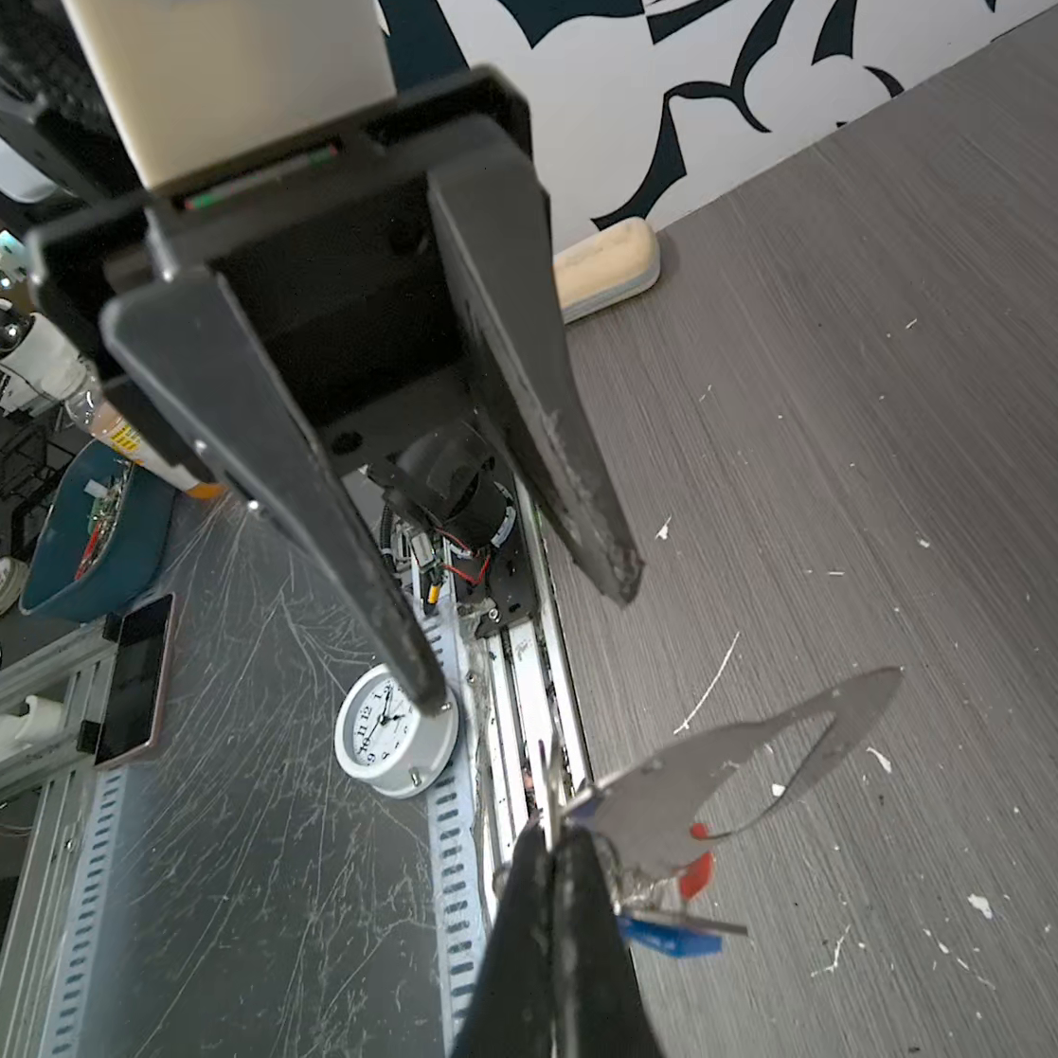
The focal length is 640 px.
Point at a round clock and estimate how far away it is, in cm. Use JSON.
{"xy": [396, 744], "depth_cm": 45.9}
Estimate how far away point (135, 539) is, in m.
0.72
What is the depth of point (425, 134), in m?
0.14
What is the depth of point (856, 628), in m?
0.41
